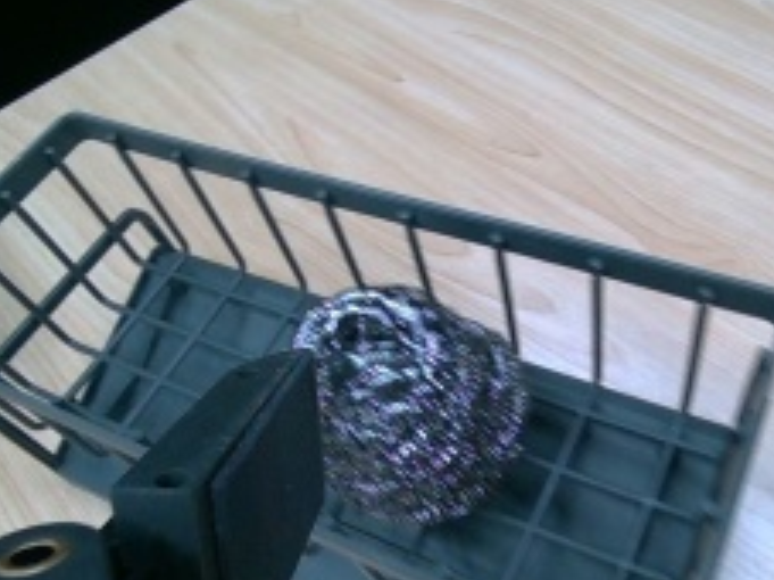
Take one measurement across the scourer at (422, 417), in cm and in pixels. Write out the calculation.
True size ≈ 5.9 cm
Edges: (391, 287), (447, 519)
Size in the image = √((447 - 391)² + (519 - 287)²) = 239 px
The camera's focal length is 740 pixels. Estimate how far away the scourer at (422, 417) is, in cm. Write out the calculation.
Distance = focal length × true size / size in the image = 740 × 5.9 / 239 = 18.3 cm
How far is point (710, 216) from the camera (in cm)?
31.6
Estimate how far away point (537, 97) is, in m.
0.373
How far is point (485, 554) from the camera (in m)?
0.212
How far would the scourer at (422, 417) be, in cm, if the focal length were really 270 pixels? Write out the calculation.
Distance = focal length × true size / size in the image = 270 × 5.9 / 239 = 6.7 cm
